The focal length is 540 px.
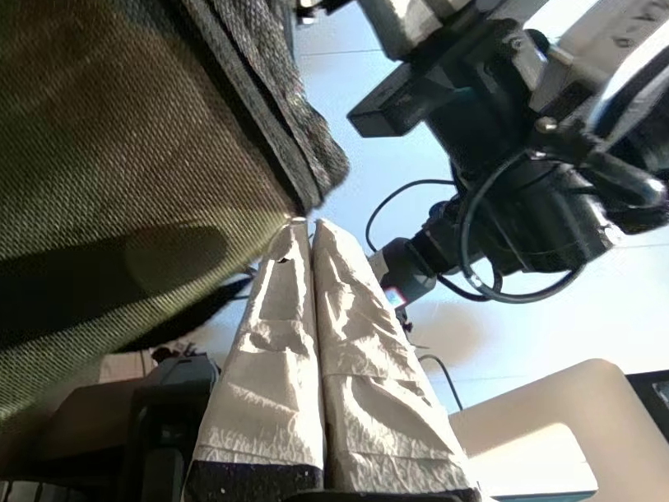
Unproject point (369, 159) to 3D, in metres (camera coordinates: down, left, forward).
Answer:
(-0.166, -0.057, 0.997)

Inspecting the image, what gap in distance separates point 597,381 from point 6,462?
551 millimetres

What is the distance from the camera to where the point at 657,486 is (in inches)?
16.20

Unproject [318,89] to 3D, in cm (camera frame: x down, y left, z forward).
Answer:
(-27.4, 3.0, 92.2)

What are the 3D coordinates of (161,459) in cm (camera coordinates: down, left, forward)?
(17.7, 14.6, 43.6)

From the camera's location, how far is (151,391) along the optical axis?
0.484 metres

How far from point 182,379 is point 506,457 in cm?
29.8

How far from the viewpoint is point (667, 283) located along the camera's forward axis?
1199 millimetres

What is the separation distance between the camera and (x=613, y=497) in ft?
1.367

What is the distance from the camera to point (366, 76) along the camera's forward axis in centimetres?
92.3

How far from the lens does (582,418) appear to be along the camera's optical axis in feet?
1.481

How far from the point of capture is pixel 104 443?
48.7 cm

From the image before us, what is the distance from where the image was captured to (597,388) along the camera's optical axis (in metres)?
0.459

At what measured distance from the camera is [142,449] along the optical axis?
44.5 cm
